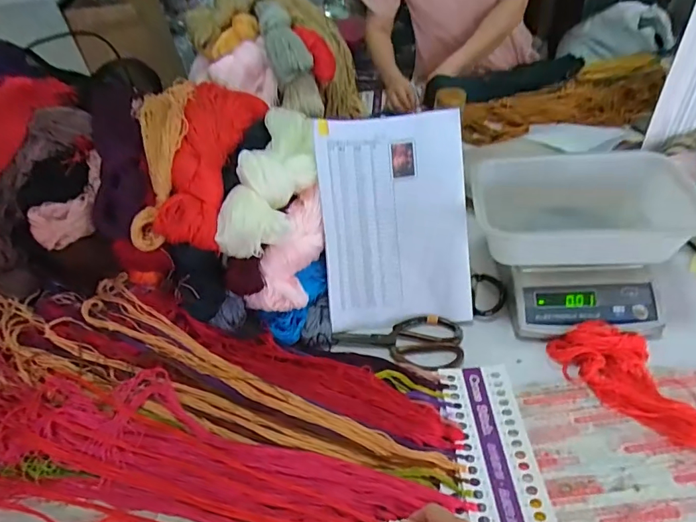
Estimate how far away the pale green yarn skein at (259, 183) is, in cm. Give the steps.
Edges: (305, 115), (225, 256)
True size ≈ 22.9 cm
Size in pixels = sqrt((305 - 225)^2 + (256 - 115)^2) = 162 px
Focal length ≈ 450 px
Distance from the camera = focal length * true size / size in pixels = 450 * 22.9 / 162 = 63.6 cm
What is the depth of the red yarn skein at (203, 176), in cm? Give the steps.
Edges: (233, 90), (177, 243)
True size ≈ 23.0 cm
Size in pixels = sqrt((233 - 177)^2 + (243 - 90)^2) = 163 px
Distance from the camera = focal length * true size / size in pixels = 450 * 23.0 / 163 = 63.5 cm
